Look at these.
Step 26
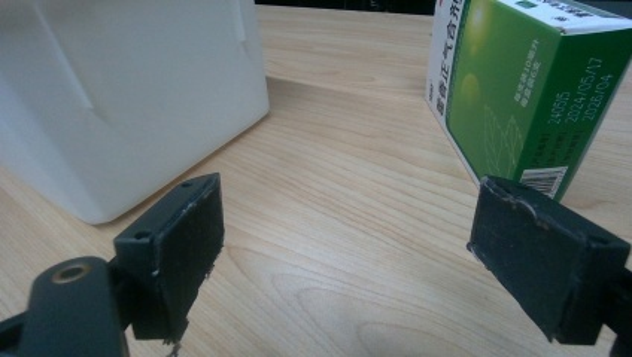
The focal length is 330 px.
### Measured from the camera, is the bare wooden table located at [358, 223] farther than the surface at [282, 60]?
No

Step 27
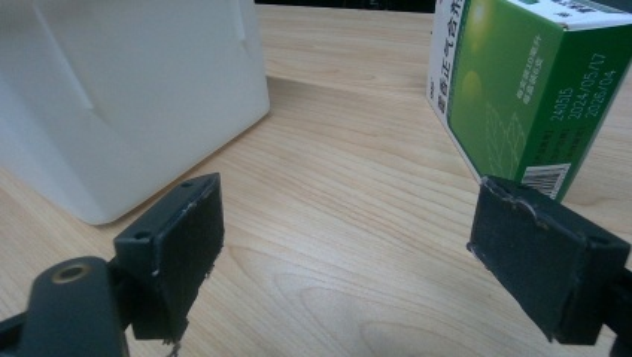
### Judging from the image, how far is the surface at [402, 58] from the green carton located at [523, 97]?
Around 23.3 centimetres.

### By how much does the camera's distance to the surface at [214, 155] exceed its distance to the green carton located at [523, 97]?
Looks like 10.0 centimetres.

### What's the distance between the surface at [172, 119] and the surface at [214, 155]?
About 4.9 centimetres apart.

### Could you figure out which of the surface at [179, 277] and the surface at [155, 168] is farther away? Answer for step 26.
The surface at [155, 168].

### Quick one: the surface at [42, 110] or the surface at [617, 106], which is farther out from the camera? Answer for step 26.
It would be the surface at [617, 106].

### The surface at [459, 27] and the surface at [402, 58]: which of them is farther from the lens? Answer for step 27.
The surface at [402, 58], I'd say.

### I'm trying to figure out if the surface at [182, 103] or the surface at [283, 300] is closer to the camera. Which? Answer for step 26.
Pretty sure it's the surface at [283, 300].

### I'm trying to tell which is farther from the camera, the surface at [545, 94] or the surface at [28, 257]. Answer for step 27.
The surface at [28, 257] is deeper.

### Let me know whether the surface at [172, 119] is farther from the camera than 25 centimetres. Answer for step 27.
No

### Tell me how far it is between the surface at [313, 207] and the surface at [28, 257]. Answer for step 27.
Roughly 15.6 centimetres.

